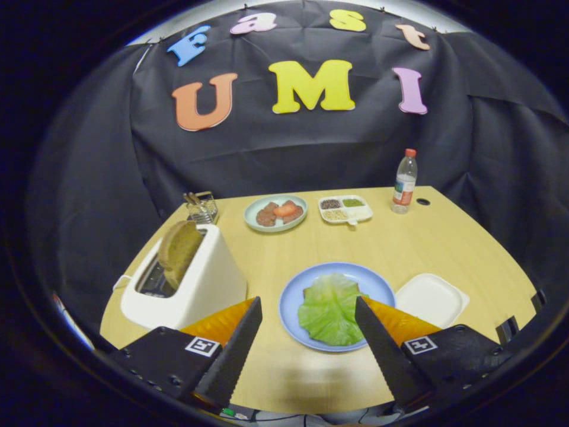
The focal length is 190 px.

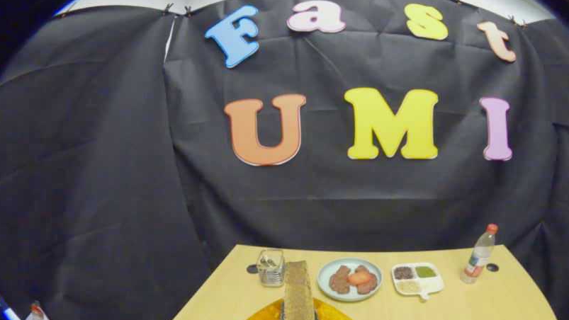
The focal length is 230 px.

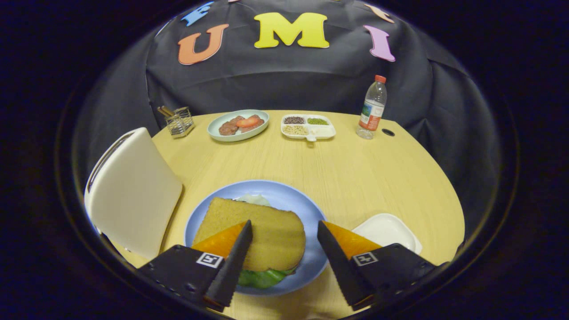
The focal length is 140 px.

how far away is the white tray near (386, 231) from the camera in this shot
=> 0.159 m
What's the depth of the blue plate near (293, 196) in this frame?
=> 0.208 m
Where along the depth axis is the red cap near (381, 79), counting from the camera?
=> 0.264 m
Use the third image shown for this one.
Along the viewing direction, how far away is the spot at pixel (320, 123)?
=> 0.441 m
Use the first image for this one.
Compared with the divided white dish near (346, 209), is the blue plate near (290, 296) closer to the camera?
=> yes
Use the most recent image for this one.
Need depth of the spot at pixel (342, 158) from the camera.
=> 0.329 m
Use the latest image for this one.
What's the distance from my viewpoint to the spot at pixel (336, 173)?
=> 0.285 m
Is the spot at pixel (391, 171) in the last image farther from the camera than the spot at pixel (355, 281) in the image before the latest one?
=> no
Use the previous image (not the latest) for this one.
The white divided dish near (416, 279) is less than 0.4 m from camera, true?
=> no
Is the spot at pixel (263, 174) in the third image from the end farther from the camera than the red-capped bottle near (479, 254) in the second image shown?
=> yes
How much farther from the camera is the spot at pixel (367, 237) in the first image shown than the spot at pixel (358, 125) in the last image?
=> 0.064 m
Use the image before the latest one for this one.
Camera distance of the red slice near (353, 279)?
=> 0.559 m
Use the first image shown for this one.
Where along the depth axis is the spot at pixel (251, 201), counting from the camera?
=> 0.737 m
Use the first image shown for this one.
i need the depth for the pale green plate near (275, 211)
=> 0.589 m
